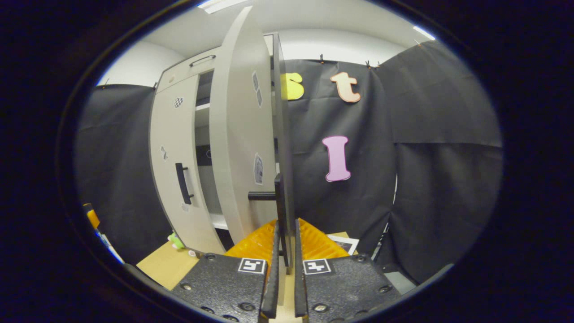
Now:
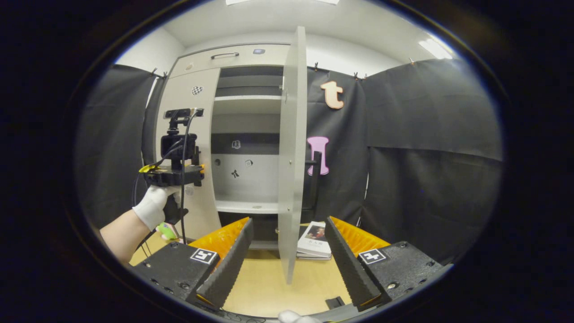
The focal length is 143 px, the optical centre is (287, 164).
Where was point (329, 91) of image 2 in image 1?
[341, 83]
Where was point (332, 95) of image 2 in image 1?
[346, 87]
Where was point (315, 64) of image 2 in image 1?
[320, 56]
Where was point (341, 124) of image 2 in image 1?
[360, 120]
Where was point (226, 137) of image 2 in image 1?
hidden
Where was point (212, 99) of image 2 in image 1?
[193, 109]
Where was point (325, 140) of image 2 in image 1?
[344, 139]
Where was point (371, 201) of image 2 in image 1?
[400, 205]
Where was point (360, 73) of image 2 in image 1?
[372, 61]
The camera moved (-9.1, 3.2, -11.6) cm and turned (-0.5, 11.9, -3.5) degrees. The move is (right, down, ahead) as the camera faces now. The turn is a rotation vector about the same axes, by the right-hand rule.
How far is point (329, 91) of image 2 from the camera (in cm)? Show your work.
In image 1: (341, 83)
Lens distortion: too large to triangulate
Depth by eye ≈ 99.6 cm
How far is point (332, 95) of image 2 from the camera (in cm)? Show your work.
In image 1: (346, 87)
Lens distortion: too large to triangulate
Depth by eye ≈ 100.4 cm
